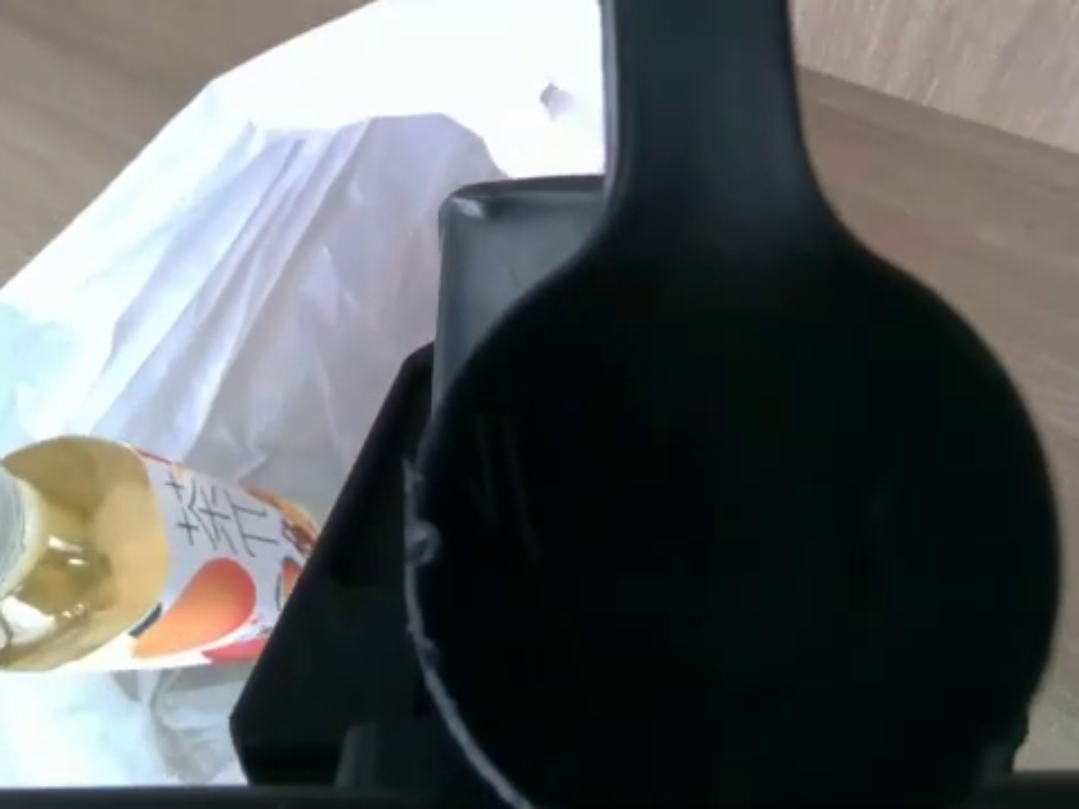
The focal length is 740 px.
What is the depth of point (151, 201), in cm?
26.5
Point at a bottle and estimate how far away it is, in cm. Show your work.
Pixel: (91, 560)
Edges: (64, 439), (70, 668)
Apparent size = √((70 - 64)² + (668 - 439)²) = 229 px
Actual size ≈ 6.8 cm
Depth = focal length × actual size / apparent size = 740 × 6.8 / 229 = 22.0 cm
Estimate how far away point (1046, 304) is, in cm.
29.0
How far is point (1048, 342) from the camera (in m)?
0.284
